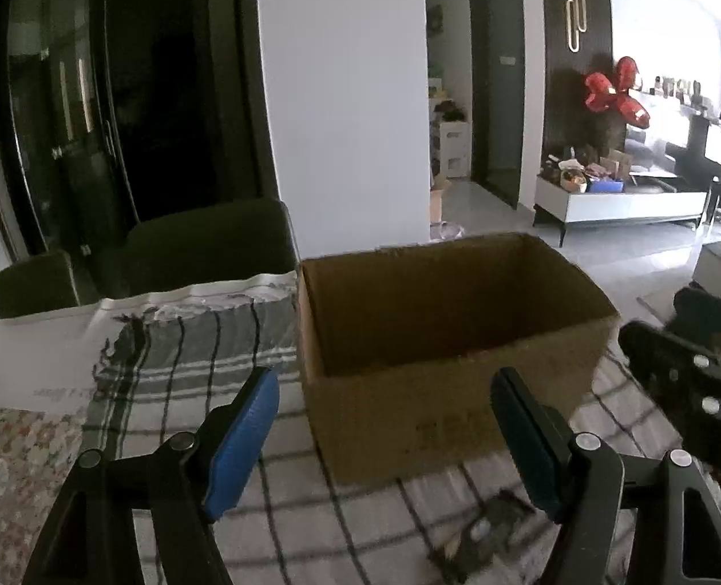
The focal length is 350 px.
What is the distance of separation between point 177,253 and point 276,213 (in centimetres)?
21.6

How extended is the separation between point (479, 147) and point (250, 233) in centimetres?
310.6

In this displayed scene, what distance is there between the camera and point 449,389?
0.208 m

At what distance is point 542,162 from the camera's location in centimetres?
211.1

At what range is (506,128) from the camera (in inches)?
101.69

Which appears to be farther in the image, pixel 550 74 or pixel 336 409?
pixel 550 74

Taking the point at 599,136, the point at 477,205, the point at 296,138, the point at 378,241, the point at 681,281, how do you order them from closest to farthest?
the point at 296,138, the point at 378,241, the point at 681,281, the point at 599,136, the point at 477,205

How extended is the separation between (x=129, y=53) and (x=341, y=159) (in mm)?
1064

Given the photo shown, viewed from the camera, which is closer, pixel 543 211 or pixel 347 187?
pixel 347 187

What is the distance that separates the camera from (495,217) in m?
2.510

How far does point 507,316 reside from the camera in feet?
1.234

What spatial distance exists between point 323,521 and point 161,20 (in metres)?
1.675

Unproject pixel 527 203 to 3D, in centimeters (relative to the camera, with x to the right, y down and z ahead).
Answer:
(127.1, -68.1, 241.7)

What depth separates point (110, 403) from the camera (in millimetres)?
364

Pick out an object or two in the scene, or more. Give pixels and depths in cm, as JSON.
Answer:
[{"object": "open brown cardboard box", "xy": [446, 382], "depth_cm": 20.4}, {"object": "dark snack packet", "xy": [489, 532], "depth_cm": 21.7}, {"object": "checked cloth", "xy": [189, 354], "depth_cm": 44.2}]

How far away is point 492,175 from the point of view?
3022 mm

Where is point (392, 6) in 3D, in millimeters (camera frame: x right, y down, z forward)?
(95, -1016, 941)

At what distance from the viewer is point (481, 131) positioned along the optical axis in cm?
299.8
